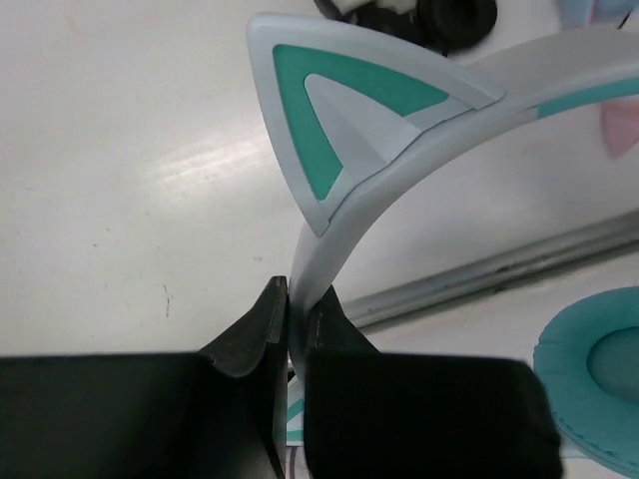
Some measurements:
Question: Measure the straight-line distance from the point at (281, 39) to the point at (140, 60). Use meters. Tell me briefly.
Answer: My estimate is 0.388 m.

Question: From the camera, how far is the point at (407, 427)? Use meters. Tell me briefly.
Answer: Estimated at 0.030 m.

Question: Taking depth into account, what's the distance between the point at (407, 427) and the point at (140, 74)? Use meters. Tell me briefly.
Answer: Roughly 0.452 m in a straight line.

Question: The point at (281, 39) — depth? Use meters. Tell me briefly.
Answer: Close to 0.077 m.

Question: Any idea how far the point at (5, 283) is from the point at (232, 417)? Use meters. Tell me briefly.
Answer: I get 0.551 m.

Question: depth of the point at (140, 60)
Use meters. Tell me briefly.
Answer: About 0.392 m.

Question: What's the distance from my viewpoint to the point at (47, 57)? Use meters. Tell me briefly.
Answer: Looks like 0.395 m.

